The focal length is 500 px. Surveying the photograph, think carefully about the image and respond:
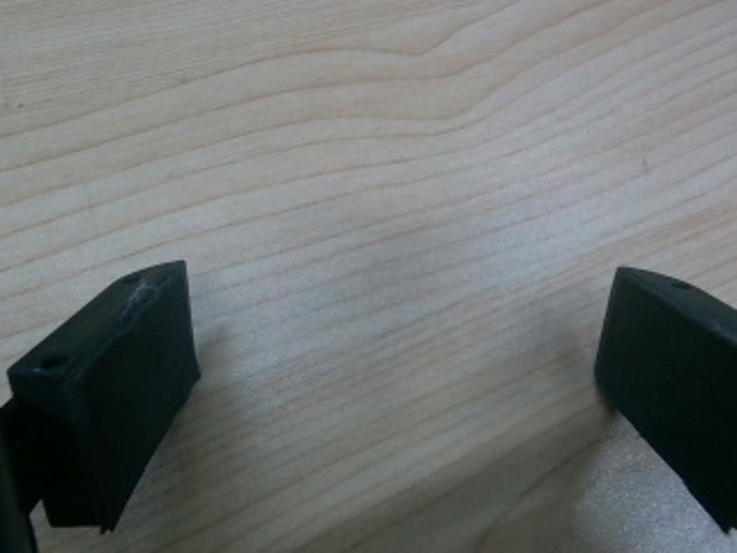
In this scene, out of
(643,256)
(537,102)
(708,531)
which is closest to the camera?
(708,531)

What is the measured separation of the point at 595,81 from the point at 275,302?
107 millimetres

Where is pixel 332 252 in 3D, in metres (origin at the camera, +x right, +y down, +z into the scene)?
(-0.008, -0.005, 0.113)

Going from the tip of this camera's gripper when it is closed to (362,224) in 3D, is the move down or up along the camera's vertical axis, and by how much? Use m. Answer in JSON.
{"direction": "up", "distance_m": 0.020}

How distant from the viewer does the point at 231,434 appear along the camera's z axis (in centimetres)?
9.5

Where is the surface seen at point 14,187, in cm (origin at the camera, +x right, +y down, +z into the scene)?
(-8.7, -2.2, 11.8)

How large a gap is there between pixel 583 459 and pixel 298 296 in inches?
2.55

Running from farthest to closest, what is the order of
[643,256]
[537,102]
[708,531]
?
[537,102] → [643,256] → [708,531]

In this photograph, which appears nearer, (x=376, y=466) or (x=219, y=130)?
(x=376, y=466)

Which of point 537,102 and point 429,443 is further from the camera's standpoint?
point 537,102

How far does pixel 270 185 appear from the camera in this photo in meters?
0.121

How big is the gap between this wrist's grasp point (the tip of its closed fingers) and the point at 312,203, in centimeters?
3.2

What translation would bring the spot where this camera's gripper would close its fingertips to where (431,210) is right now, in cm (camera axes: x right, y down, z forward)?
(0.9, -2.3, 0.5)

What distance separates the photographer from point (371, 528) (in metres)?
0.089

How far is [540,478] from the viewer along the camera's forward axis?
9.3cm

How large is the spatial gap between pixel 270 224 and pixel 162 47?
7.0cm

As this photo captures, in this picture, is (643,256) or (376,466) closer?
(376,466)

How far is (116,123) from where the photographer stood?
0.420ft

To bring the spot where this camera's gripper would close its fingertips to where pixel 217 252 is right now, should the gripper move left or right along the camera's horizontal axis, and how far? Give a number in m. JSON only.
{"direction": "left", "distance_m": 0.040}

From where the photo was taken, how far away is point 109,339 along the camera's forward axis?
0.210 ft

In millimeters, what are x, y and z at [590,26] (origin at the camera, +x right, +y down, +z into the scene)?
(66, -74, 150)

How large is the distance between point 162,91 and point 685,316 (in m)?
0.131

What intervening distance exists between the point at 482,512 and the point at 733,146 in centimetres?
11.3

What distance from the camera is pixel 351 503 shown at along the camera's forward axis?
0.296 ft

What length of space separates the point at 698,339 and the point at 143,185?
0.379 feet

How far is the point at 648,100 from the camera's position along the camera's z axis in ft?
0.449

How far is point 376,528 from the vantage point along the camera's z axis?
3.49 inches
